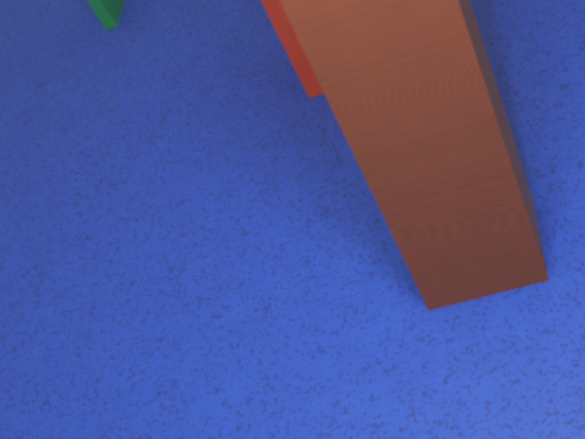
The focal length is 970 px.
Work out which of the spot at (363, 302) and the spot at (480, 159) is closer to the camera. The spot at (480, 159), by the look of it.
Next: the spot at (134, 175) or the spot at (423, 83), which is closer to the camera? The spot at (423, 83) is closer to the camera.
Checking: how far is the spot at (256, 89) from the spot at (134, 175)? Somewhere around 0.40 m.
